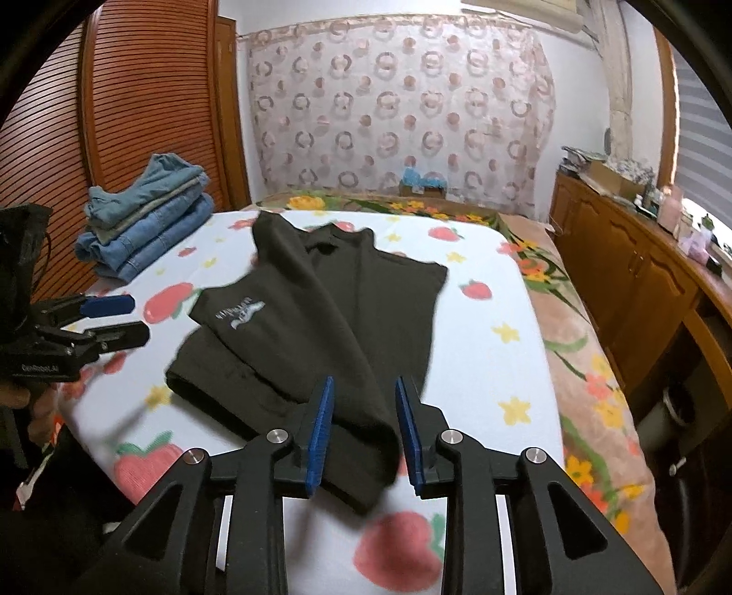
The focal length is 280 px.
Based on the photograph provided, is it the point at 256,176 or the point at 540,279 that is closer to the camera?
the point at 540,279

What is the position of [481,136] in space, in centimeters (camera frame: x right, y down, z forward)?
(74.4, -114.2, 149.5)

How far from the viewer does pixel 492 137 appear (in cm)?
146.8

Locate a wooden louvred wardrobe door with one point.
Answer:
(151, 105)

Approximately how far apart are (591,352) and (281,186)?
224.1cm

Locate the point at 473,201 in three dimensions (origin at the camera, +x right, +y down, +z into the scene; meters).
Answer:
(0.737, -0.767, 1.776)

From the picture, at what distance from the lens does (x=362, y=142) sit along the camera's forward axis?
1723mm

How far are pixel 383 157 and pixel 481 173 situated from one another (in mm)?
673

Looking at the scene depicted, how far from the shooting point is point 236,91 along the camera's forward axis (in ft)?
4.70

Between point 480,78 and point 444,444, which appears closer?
point 444,444

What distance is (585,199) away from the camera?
3.825ft

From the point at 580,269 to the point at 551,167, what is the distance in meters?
0.77

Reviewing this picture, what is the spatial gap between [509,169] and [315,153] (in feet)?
4.46

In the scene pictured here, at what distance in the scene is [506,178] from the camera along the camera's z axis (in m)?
1.60

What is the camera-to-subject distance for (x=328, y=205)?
131.7cm

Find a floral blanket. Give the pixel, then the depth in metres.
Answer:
[590,366], 0.503 metres

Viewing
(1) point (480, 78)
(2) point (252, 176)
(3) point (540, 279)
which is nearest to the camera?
(3) point (540, 279)

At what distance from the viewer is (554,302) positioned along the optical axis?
27.18 inches

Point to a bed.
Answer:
[503,284]

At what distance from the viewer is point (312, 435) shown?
0.263ft
